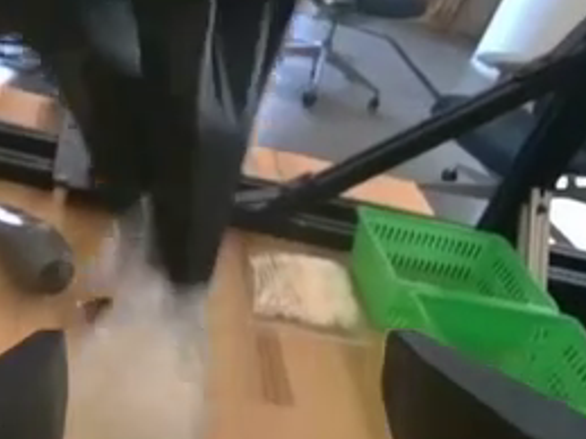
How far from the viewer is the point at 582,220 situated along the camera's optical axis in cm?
305.5

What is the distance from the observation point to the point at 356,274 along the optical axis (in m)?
0.674

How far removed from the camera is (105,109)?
0.497ft

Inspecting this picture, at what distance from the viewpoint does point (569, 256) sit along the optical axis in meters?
0.838

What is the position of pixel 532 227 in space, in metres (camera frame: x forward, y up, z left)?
(0.715, -0.008, -0.215)

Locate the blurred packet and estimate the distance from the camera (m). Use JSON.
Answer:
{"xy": [168, 331], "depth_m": 0.146}

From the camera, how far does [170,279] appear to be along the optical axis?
152mm

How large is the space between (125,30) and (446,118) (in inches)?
21.21

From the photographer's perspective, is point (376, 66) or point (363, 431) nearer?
point (363, 431)

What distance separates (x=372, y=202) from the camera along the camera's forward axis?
773mm

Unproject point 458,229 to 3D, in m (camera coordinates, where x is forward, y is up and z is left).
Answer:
(0.713, -0.010, -0.149)

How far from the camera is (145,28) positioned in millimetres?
144

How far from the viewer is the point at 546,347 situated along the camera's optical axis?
0.637 m

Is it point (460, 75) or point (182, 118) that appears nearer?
point (182, 118)

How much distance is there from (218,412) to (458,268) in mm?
328

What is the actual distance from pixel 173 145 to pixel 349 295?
1.666 ft

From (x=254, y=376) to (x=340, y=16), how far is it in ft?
11.687
